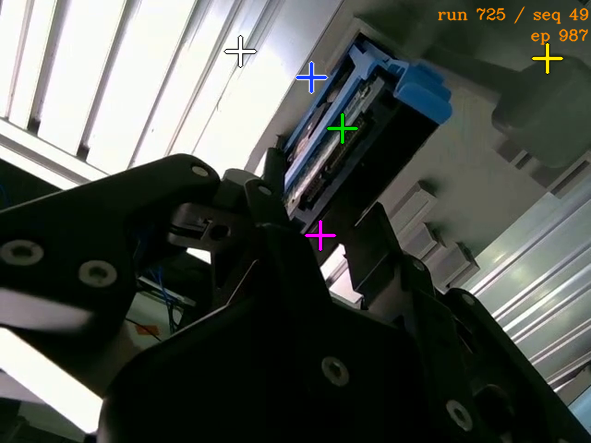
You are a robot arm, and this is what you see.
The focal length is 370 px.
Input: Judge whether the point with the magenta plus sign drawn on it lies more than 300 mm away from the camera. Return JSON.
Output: {"estimate": false}
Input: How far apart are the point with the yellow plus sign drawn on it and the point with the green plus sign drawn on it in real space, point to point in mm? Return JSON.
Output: {"estimate_mm": 70}
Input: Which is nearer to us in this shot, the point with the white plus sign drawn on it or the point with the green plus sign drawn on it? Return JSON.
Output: {"estimate": "point with the green plus sign drawn on it"}
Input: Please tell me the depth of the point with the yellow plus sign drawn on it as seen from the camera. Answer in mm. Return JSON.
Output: {"estimate_mm": 118}
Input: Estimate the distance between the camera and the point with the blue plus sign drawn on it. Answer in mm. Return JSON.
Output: {"estimate_mm": 246}
